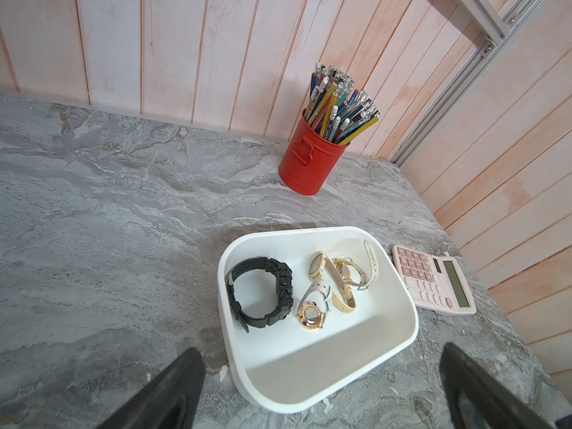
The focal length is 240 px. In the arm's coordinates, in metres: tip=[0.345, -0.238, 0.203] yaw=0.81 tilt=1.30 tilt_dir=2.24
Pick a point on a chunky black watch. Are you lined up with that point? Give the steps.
Chunky black watch: pixel (276, 267)
Going straight down, the gripper lands at: (224, 426)
Error right in the image ≈ 0.014 m
Error up in the image ≈ 0.136 m
Image right, in the arm's axes = (cos(yaw), sin(yaw)) = (cos(0.81), sin(0.81)) = (0.689, 0.724)
Image up, in the arm's axes = (-sin(yaw), cos(yaw)) = (-0.724, 0.689)
Move = error right × image right + error up × image up = 0.014 × (0.689, 0.724) + 0.136 × (-0.724, 0.689) = (-0.089, 0.104) m
Goal = tip + move = (0.345, -0.238) + (-0.089, 0.104) = (0.256, -0.134) m
Length of the move = √((-0.089)² + 0.104²) = 0.137 m
Lined up (within 0.02 m)? 0.137 ≥ 0.02, so no
